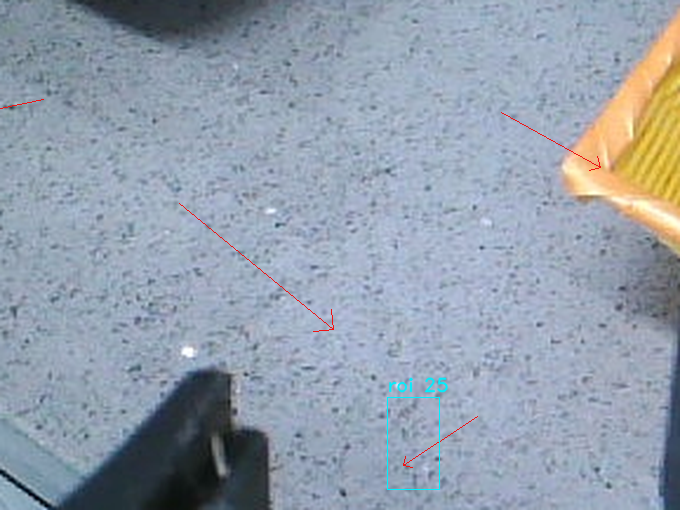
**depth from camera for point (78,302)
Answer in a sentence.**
From the lens, point (78,302) is about 42.0 cm away.

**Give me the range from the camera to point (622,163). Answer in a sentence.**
The z-distance from the camera to point (622,163) is 34.4 cm.

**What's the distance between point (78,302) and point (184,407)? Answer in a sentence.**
Taking depth into account, point (78,302) and point (184,407) are 32.5 cm apart.

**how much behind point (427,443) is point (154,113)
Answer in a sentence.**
Along the optical axis, point (154,113) is offset behind point (427,443) by 9.9 cm.

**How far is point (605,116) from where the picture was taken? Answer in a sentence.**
The distance from the camera to point (605,116) is 34.9 cm.

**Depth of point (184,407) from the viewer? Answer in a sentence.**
The depth of point (184,407) is 10.5 cm.

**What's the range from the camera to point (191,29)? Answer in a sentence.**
In this image, the depth of point (191,29) is roughly 49.6 cm.

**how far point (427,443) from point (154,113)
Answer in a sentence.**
From point (427,443) to point (154,113) it is 18.3 cm.

